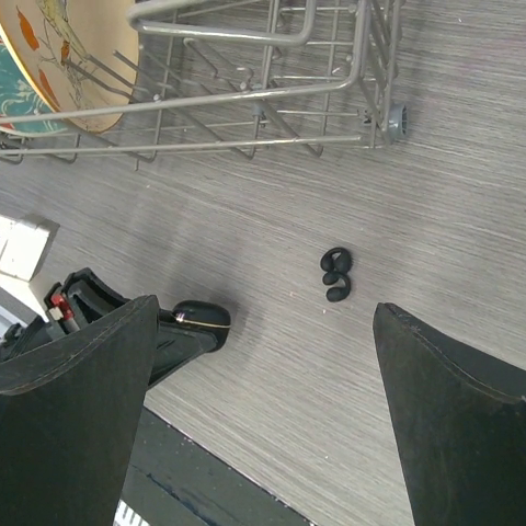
The earbud located at (340, 293) lies to the gripper's right.
The earbud located at (340, 293) has a depth from the camera of 36 cm.
